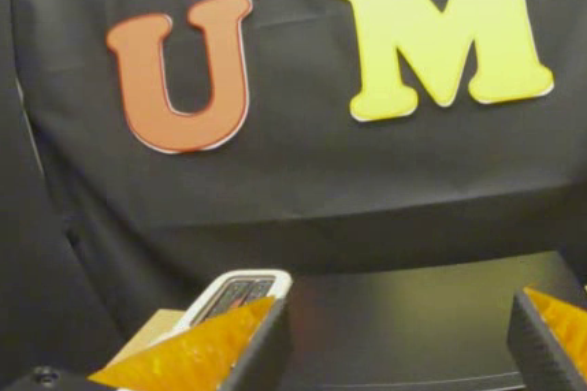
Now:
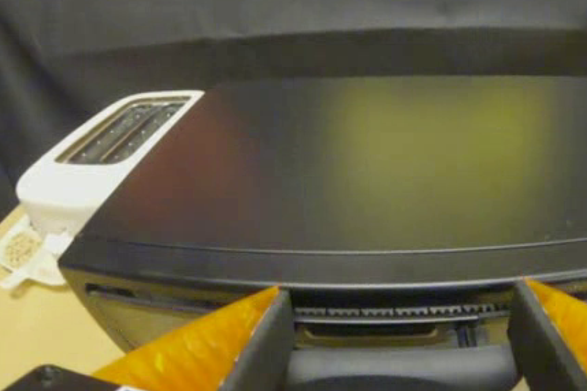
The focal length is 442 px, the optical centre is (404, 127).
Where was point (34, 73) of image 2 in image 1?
[130, 239]
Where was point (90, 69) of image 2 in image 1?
[180, 238]
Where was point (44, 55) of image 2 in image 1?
[134, 222]
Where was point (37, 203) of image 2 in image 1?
hidden
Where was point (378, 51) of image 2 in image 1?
[411, 221]
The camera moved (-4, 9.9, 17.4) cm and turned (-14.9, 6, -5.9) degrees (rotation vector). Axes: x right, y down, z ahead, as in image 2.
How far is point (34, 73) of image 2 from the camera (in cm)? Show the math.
Same point in image 1: (130, 239)
Lens distortion: too large to triangulate
Depth by eye ≈ 51.7 cm
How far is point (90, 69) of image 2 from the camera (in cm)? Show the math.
Same point in image 1: (180, 238)
Lens distortion: too large to triangulate
Depth by eye ≈ 53.0 cm
